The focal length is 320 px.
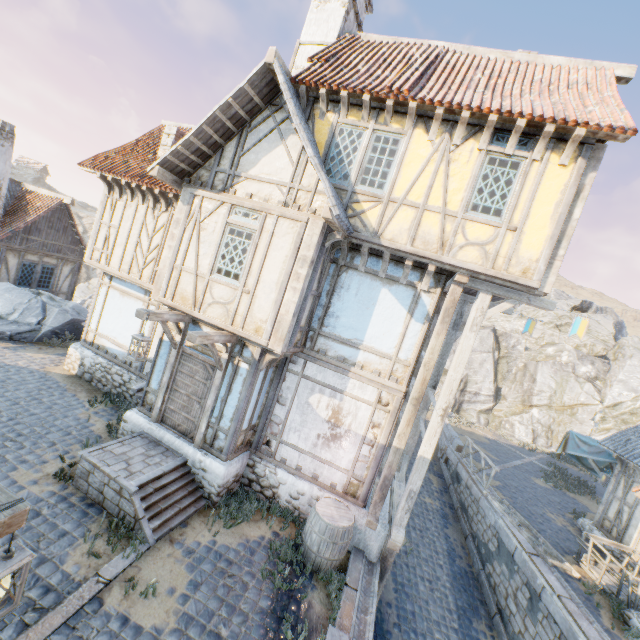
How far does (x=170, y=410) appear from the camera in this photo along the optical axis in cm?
822

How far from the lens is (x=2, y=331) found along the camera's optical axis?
1219 centimetres

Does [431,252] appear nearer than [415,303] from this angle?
Yes

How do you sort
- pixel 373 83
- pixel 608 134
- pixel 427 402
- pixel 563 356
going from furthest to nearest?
1. pixel 563 356
2. pixel 427 402
3. pixel 373 83
4. pixel 608 134

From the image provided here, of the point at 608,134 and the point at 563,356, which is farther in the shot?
the point at 563,356

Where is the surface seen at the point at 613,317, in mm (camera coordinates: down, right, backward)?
(-356, 41847, -45625)

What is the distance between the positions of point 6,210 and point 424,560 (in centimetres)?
2386

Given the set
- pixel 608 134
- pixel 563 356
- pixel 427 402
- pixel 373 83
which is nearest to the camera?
pixel 608 134

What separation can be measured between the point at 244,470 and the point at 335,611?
364 cm

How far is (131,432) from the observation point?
834cm

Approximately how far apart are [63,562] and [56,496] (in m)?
1.63

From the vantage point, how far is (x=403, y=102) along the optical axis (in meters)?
6.76

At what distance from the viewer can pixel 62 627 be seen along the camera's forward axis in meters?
4.43

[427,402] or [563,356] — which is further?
[563,356]

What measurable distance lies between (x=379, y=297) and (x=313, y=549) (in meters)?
5.63

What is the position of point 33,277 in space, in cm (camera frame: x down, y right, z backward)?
(-216, -1456, -1627)

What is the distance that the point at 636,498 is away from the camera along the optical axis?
446 inches

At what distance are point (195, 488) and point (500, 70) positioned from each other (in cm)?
1249

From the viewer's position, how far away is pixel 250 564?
6344 millimetres

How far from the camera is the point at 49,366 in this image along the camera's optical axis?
11.5 m

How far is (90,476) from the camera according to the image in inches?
261

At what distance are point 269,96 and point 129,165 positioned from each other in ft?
19.0

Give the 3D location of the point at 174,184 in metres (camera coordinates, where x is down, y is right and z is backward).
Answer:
(-3.48, -3.73, -8.21)
